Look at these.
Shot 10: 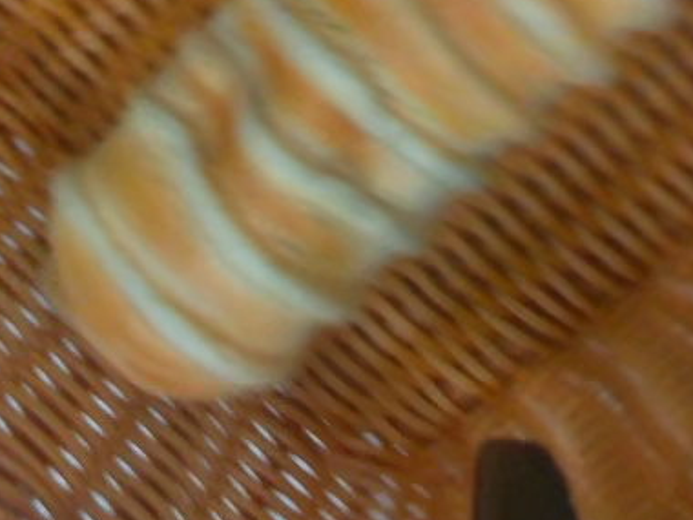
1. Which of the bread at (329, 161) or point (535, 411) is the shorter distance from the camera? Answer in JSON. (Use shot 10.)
{"answer": "bread at (329, 161)"}
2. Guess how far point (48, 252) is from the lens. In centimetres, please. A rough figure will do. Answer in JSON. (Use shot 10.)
{"answer_cm": 23}
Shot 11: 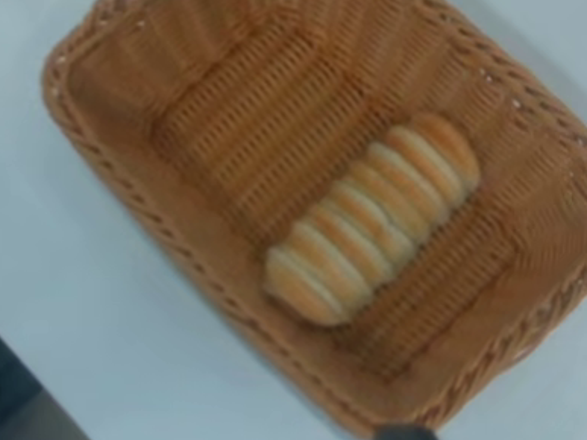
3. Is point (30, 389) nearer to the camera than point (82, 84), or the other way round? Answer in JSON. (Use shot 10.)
{"answer": "point (30, 389)"}
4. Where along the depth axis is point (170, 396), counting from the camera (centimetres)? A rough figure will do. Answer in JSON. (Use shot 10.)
{"answer_cm": 23}
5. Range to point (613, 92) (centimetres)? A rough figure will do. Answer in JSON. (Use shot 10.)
{"answer_cm": 24}
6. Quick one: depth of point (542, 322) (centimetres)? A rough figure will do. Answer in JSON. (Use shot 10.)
{"answer_cm": 25}
